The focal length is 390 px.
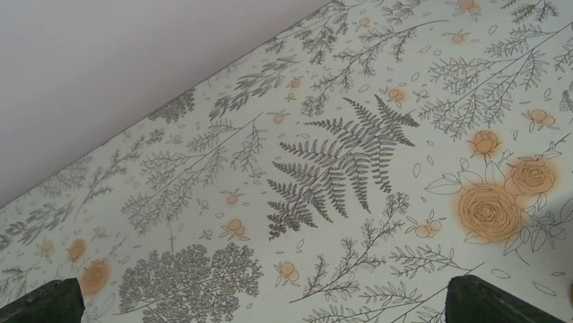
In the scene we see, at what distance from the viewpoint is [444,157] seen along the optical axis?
315 mm

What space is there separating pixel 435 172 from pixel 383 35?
150 millimetres

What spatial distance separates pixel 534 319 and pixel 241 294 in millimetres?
259

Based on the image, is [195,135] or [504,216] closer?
[504,216]

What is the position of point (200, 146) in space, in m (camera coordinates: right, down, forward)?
(-0.086, -0.015, 0.378)

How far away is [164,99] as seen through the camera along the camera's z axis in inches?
16.71

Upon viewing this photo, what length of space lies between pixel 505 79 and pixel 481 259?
0.152 m

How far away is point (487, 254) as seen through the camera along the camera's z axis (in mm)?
278

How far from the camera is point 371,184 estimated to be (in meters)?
0.319

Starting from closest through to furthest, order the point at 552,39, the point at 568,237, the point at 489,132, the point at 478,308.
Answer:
the point at 478,308 → the point at 568,237 → the point at 489,132 → the point at 552,39

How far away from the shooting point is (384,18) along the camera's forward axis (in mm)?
392

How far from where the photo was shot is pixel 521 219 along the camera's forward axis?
0.926ft

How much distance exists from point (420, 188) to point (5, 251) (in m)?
0.407

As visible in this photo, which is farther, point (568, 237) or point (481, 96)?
point (481, 96)

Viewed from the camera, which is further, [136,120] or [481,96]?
[136,120]

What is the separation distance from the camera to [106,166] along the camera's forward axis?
39.6 cm

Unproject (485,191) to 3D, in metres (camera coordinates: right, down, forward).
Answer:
(0.145, 0.022, 0.296)

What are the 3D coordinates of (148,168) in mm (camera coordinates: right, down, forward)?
(-140, 7, 382)

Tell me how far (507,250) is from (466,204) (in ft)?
0.129

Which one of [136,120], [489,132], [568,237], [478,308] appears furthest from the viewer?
[136,120]

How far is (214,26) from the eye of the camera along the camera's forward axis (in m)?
0.388

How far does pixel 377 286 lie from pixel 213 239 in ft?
0.452

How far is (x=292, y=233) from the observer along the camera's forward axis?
0.317 metres
